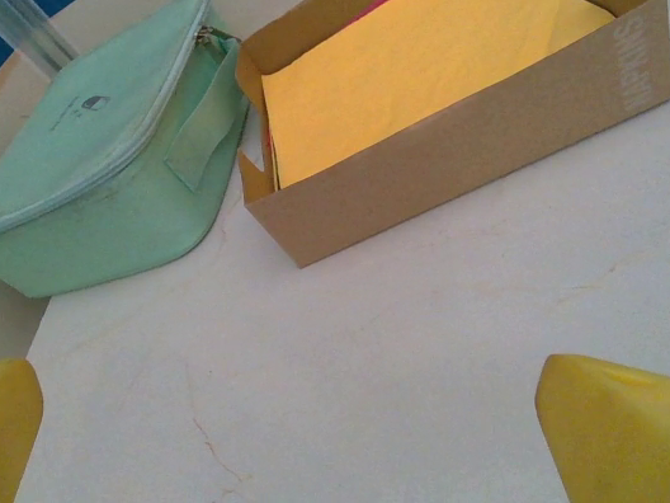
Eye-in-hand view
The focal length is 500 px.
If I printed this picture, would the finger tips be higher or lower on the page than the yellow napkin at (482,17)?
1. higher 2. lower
2. lower
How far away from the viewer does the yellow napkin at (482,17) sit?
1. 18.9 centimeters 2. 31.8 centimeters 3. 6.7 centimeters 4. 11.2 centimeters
2. 31.8 centimeters
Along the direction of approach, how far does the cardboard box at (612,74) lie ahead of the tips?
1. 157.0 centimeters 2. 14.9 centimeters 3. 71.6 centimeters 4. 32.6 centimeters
2. 14.9 centimeters
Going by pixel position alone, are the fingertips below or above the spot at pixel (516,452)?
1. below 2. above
2. above
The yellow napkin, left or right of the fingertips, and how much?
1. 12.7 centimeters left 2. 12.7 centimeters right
2. 12.7 centimeters right
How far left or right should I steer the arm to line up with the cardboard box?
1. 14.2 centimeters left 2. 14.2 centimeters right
2. 14.2 centimeters right
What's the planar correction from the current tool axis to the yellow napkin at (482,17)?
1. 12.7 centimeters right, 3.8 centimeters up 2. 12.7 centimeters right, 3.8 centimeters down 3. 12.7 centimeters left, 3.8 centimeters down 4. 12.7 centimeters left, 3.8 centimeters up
1. 12.7 centimeters right, 3.8 centimeters up
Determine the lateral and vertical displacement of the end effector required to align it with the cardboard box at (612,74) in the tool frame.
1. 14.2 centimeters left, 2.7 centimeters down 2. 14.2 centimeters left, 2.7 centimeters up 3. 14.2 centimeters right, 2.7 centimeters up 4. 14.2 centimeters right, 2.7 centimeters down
3. 14.2 centimeters right, 2.7 centimeters up
